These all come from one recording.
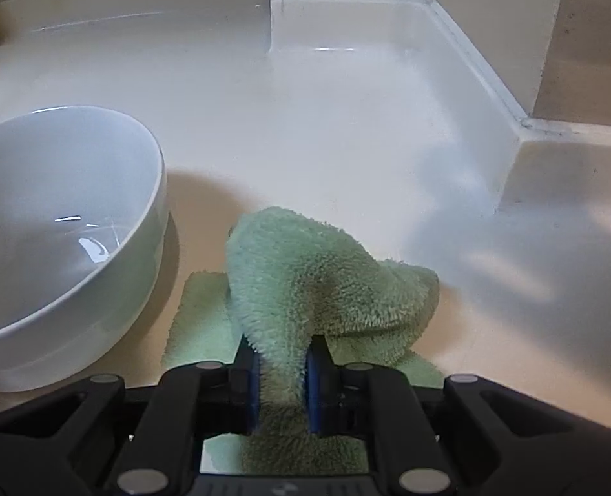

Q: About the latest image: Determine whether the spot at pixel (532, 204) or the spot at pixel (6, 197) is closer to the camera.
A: the spot at pixel (6, 197)
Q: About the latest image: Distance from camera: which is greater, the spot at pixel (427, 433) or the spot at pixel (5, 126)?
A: the spot at pixel (5, 126)
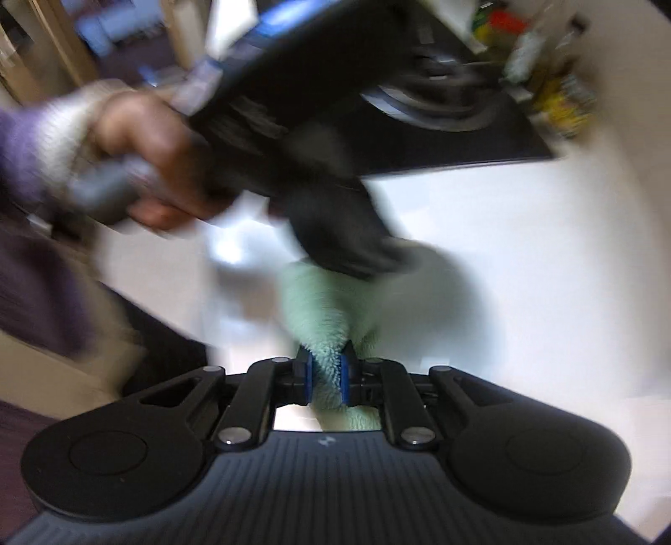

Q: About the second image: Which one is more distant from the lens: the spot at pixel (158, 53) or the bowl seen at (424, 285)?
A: the spot at pixel (158, 53)
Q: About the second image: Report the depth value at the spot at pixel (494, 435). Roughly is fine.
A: 2 inches
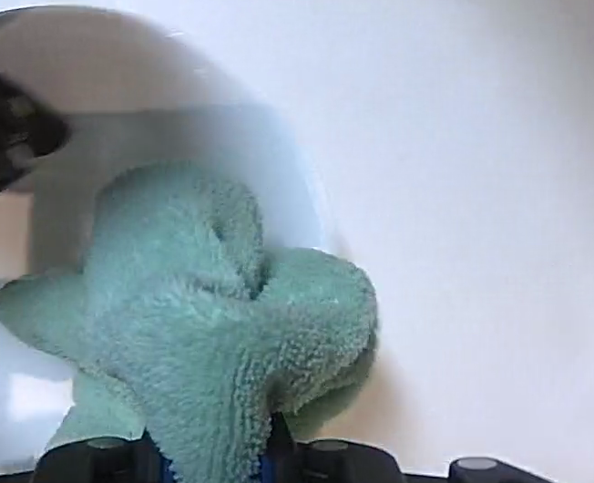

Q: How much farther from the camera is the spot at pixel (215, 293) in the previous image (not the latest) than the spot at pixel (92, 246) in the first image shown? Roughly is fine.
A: 3 inches
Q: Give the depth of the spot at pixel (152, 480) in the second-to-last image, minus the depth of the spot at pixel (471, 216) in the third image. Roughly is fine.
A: -12 inches
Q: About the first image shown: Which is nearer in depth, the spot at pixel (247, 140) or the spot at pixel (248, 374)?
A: the spot at pixel (248, 374)
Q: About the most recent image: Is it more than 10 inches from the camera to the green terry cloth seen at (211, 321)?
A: no
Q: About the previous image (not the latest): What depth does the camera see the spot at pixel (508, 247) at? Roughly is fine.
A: 13 inches
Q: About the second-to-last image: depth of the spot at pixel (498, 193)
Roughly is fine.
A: 14 inches
